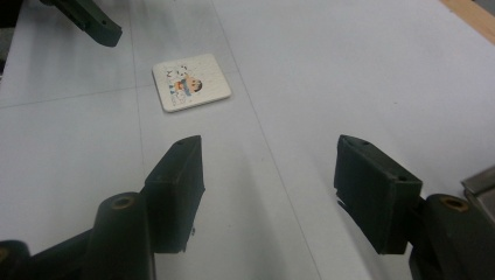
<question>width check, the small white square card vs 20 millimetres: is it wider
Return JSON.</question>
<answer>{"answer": true}</answer>
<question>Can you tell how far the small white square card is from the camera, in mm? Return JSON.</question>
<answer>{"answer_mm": 220}</answer>
